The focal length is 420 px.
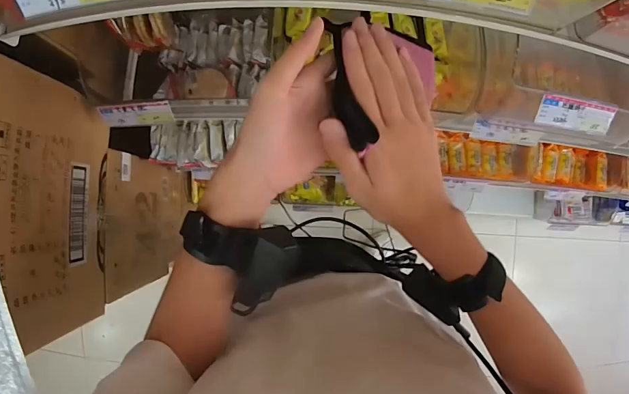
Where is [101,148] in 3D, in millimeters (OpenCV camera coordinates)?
(-312, -77, 560)

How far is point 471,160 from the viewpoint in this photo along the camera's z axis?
2.736 ft

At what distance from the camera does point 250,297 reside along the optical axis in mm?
343

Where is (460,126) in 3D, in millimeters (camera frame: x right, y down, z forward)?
(215, -108, 591)

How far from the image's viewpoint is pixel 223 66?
28.17 inches

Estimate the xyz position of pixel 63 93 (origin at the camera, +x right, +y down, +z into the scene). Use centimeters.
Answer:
(-30.7, -13.5, 43.9)

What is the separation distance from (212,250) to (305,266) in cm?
23.5

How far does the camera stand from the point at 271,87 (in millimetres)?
295

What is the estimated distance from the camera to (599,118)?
39.0 centimetres

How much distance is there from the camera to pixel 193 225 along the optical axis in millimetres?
318

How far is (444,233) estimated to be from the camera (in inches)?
14.17

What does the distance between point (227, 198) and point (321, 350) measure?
0.524 ft

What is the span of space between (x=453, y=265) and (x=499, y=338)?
87 millimetres

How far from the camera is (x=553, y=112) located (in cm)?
39.1

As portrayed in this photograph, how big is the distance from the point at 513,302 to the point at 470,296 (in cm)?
4.1

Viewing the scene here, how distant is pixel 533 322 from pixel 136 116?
0.516 m

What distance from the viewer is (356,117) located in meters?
0.333
